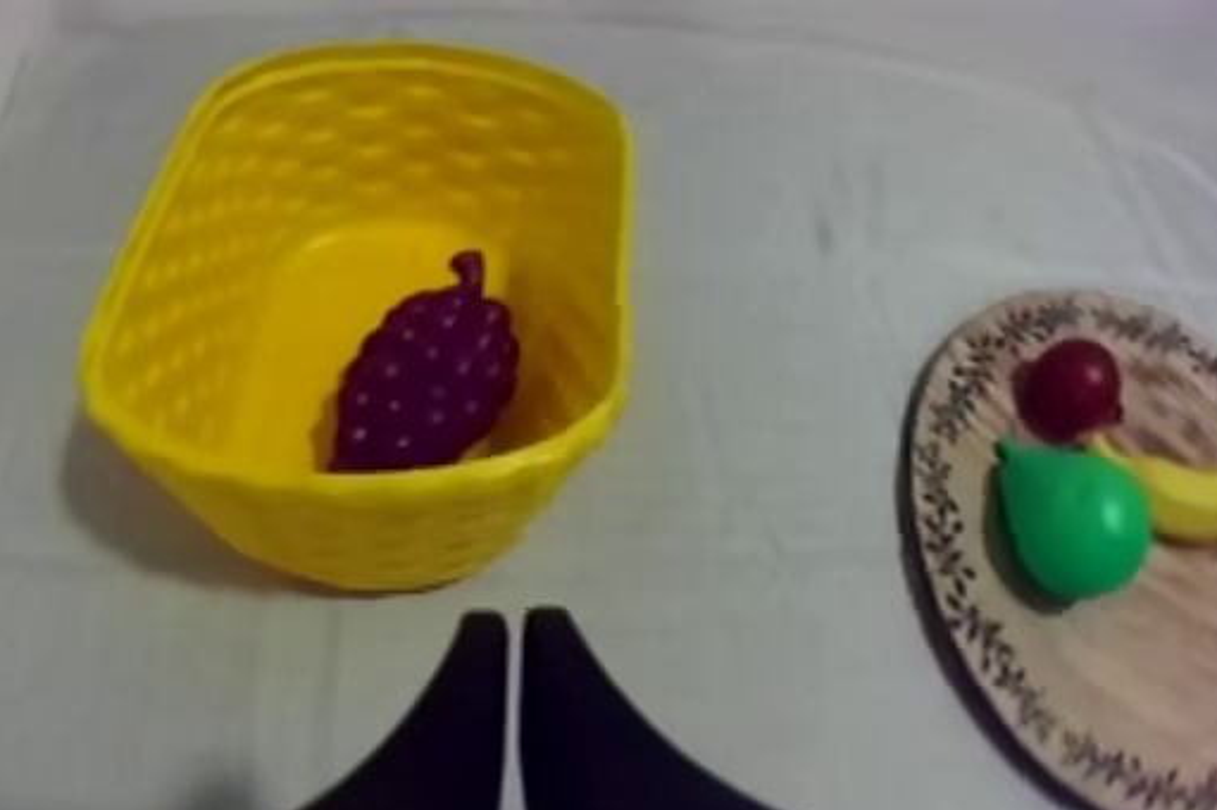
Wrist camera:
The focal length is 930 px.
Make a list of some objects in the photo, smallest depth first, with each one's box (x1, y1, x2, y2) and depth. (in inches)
1. green toy pear: [998, 443, 1153, 603]; 13.4 in
2. purple toy grapes: [329, 250, 519, 472]; 14.9 in
3. red toy cherry: [1017, 338, 1122, 443]; 15.8 in
4. yellow plastic basket: [81, 43, 631, 591]; 17.8 in

